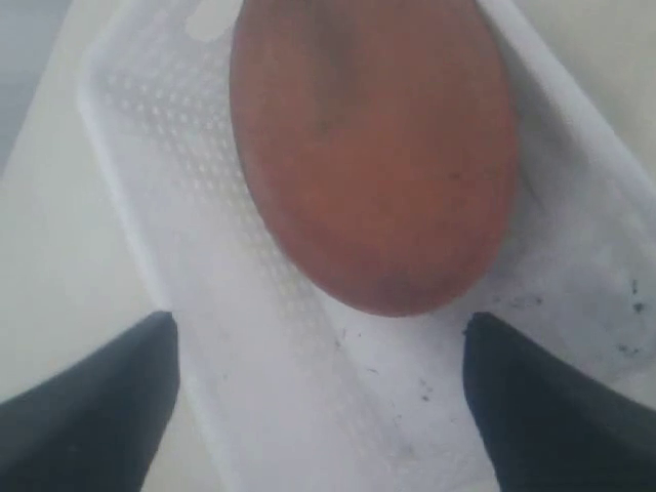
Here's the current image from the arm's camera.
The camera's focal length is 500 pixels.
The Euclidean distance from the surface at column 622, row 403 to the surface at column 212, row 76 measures 8.7 inches.
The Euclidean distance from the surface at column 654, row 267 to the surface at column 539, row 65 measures 3.4 inches.
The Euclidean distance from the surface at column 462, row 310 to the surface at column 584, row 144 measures 3.2 inches.
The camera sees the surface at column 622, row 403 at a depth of 3.1 inches.
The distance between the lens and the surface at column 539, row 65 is 7.9 inches.
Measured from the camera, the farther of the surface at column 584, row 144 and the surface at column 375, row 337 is the surface at column 375, row 337.
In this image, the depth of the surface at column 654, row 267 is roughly 7.2 inches.
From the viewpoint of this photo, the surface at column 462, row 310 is 8.4 inches away.
